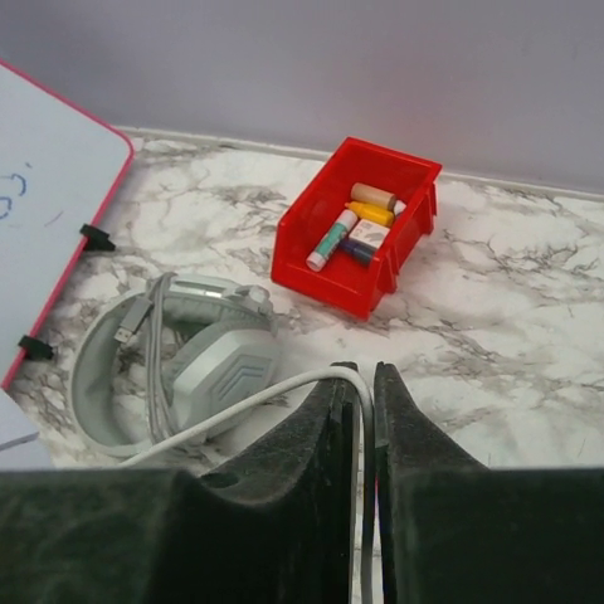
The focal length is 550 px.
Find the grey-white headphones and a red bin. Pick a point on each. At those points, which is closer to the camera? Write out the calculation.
Grey-white headphones: at (217, 315), depth ~ 49.6 cm
Red bin: at (347, 286), depth ~ 60.0 cm
Depths: 49.6 < 60.0
Closer to the camera: grey-white headphones
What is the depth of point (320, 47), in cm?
59.4
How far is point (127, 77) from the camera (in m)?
0.727
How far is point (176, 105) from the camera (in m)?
0.744
